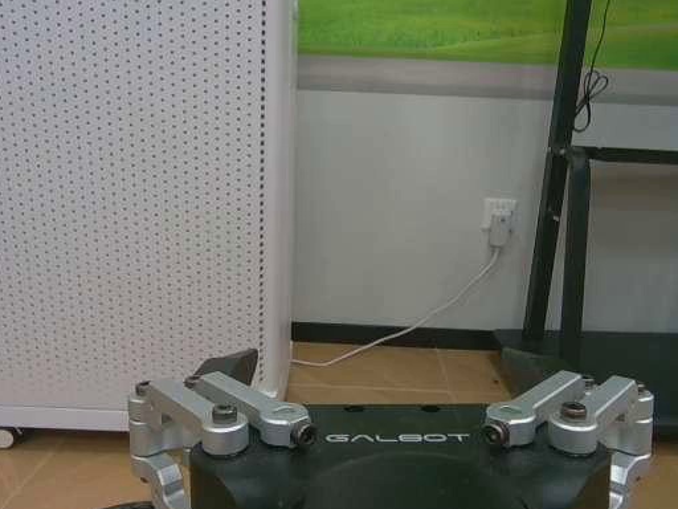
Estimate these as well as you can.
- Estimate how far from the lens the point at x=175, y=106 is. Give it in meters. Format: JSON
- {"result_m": 0.820}
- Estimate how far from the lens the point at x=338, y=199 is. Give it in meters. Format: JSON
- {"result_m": 1.388}
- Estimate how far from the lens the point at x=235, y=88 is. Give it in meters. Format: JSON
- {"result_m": 0.810}
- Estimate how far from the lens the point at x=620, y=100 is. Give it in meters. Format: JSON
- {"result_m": 1.290}
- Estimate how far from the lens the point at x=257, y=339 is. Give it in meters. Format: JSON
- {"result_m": 0.926}
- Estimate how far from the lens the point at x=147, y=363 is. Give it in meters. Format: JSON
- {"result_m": 0.944}
